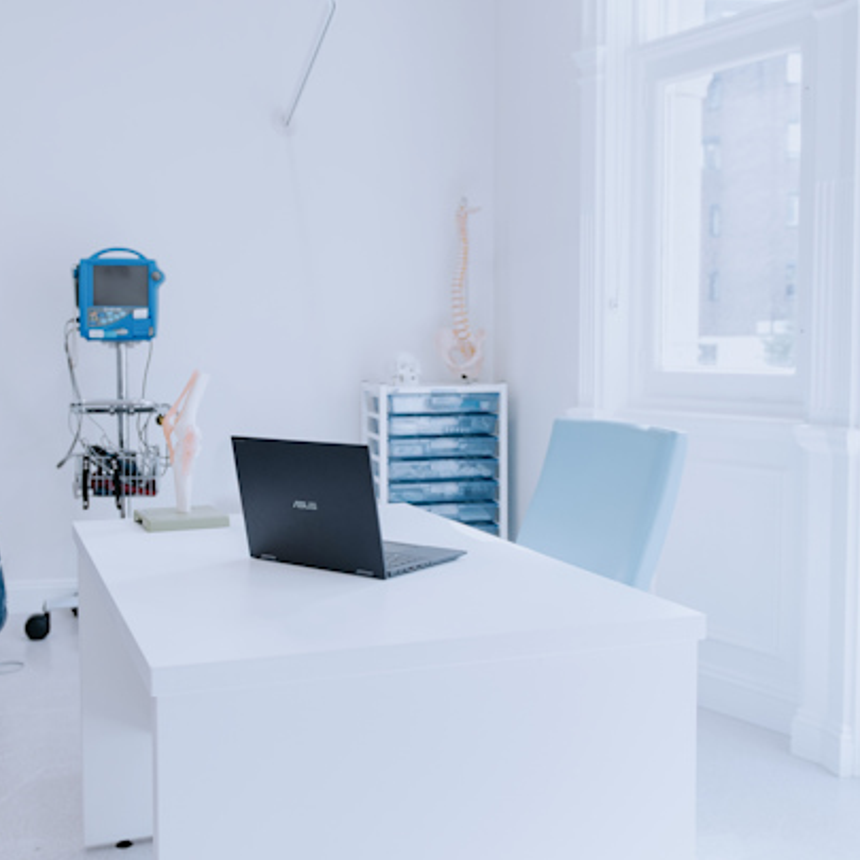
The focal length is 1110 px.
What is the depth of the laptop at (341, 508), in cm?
180.4
